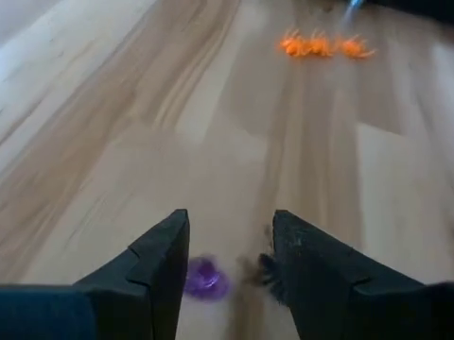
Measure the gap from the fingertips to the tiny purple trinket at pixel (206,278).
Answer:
2.7 centimeters.
